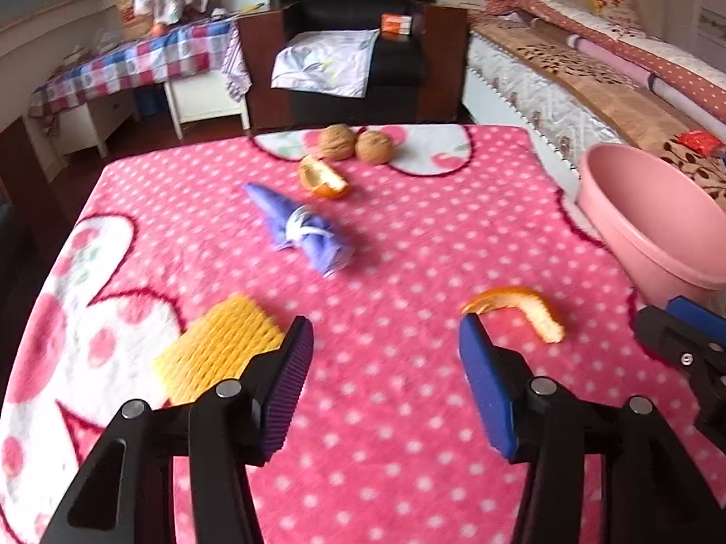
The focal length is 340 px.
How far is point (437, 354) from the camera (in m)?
0.193
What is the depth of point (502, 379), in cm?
7.9
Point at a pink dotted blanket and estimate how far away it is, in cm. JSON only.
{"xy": [386, 480], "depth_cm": 13.7}
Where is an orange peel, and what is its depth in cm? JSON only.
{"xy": [525, 299], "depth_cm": 20.0}
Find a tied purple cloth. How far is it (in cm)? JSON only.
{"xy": [290, 221], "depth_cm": 23.2}
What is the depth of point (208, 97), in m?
1.295
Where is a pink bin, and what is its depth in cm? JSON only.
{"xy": [670, 236], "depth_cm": 34.6}
